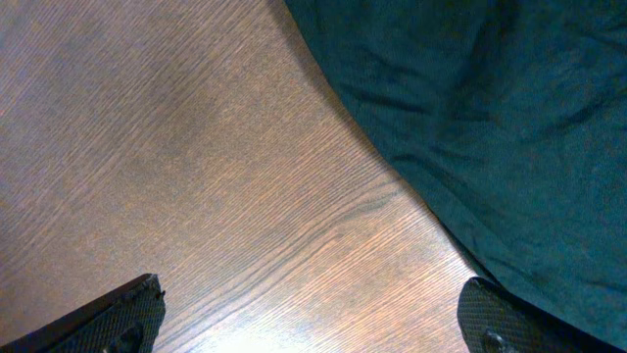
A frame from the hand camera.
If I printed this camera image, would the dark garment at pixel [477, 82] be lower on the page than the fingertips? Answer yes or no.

No.

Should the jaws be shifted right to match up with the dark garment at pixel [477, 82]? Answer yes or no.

Yes.

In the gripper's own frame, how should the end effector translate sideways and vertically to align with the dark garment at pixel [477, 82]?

Right by 4.9 in, up by 1.4 in.

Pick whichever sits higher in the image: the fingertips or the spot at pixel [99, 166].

The spot at pixel [99, 166].

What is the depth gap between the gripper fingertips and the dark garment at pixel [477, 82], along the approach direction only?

6.8 in.

